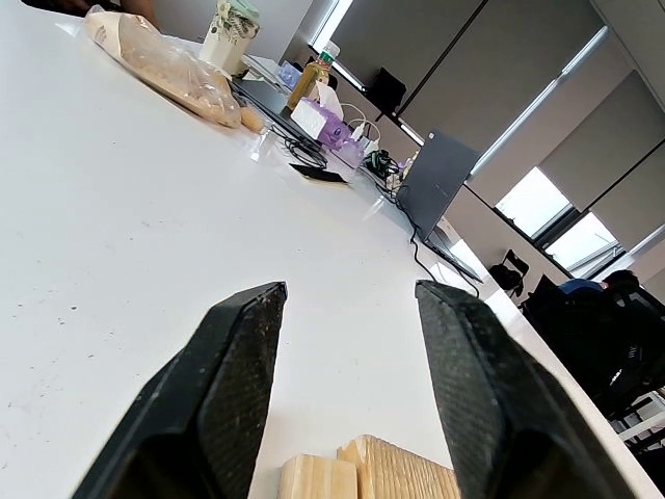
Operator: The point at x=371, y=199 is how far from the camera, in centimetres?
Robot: 78.6 cm
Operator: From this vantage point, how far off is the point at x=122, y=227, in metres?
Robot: 0.205 m
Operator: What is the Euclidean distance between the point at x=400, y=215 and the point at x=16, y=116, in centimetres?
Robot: 75.9 cm
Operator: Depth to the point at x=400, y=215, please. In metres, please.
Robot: 0.867 m
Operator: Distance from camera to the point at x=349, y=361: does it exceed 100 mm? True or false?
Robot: true
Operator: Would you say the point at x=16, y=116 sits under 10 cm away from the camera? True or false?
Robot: false
